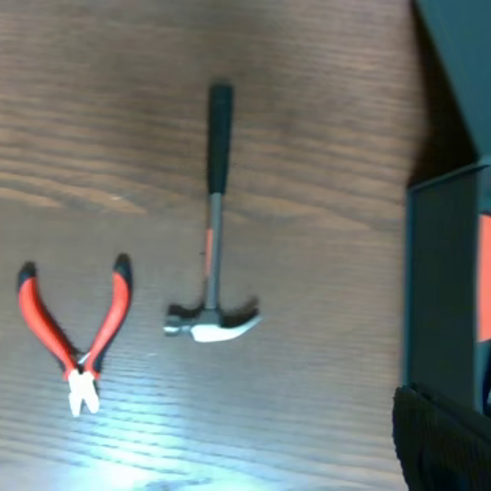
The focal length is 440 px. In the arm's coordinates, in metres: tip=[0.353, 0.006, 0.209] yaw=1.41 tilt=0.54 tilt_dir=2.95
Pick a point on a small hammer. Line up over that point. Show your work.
Small hammer: pixel (199, 321)
Going straight down, the gripper lands at: (171, 320)
Error right in the image ≈ 0.019 m
Error up in the image ≈ 0.000 m
Image right, in the arm's axes = (cos(yaw), sin(yaw)) = (cos(1.41), sin(1.41)) = (0.160, 0.987)
Image up, in the arm's axes = (-sin(yaw), cos(yaw)) = (-0.987, 0.160)
Move = error right × image right + error up × image up = 0.019 × (0.160, 0.987) + 0.000 × (-0.987, 0.160) = (0.003, 0.019) m
New position = tip + move = (0.353, 0.006) + (0.003, 0.019) = (0.356, 0.025) m
Length of the move = √(0.003² + 0.019²) = 0.019 m
Lined up before the move (within 0.02 m)? 0.019 < 0.02, so yes
